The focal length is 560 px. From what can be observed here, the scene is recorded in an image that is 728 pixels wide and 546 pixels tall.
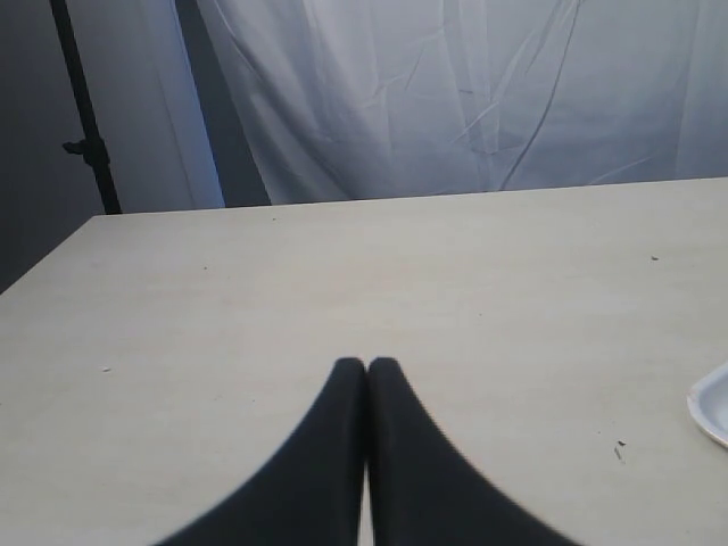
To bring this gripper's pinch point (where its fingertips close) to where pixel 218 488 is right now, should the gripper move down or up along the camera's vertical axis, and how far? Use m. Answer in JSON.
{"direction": "down", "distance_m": 0.111}

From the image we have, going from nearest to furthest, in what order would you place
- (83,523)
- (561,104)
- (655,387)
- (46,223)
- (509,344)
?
(83,523), (655,387), (509,344), (561,104), (46,223)

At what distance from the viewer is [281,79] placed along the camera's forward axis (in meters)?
0.834

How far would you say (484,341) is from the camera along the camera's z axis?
0.430 metres

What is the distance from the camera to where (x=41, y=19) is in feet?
2.962

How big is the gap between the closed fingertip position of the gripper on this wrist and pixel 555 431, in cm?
26.7

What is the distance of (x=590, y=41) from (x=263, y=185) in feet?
1.892

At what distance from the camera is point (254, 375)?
16.67 inches

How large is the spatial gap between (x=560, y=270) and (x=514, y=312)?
82mm

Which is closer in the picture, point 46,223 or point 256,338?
point 256,338

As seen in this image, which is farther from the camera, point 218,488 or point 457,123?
point 457,123

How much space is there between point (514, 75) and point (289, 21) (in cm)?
31.7

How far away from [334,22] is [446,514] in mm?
771

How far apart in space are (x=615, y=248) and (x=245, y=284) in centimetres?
35.6

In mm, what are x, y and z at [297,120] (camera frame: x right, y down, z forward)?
(-99, -198, 863)

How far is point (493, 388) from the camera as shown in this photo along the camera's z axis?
0.384 metres

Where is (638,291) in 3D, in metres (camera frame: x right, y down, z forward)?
(0.229, 0.036, 0.467)

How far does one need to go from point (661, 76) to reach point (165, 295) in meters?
0.655

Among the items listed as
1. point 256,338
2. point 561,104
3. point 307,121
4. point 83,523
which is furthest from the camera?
point 307,121

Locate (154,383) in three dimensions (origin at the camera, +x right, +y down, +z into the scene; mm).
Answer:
(-158, 103, 428)

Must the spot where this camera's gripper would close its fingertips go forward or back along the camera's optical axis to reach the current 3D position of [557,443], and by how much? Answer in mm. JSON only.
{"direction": "forward", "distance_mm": 218}

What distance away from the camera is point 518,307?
46.6 centimetres

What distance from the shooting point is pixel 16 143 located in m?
1.034

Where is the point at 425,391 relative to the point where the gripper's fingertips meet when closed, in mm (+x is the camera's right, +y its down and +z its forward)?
(43, 67, 268)

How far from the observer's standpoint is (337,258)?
574 millimetres

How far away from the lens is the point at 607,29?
0.703 meters

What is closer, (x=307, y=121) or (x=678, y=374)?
(x=678, y=374)
